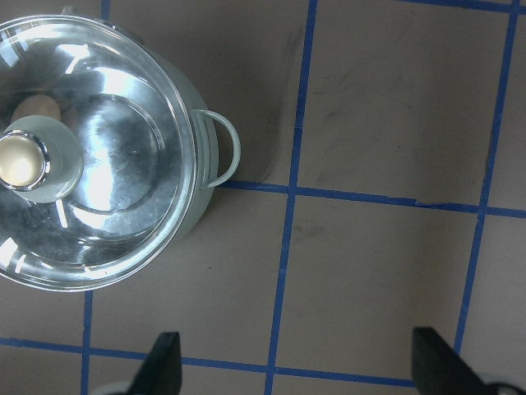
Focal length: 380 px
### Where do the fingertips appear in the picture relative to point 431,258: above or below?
below

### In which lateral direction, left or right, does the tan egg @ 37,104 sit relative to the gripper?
left

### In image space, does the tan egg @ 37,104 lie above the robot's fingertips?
yes

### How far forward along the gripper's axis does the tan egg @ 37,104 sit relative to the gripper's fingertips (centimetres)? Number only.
23.8

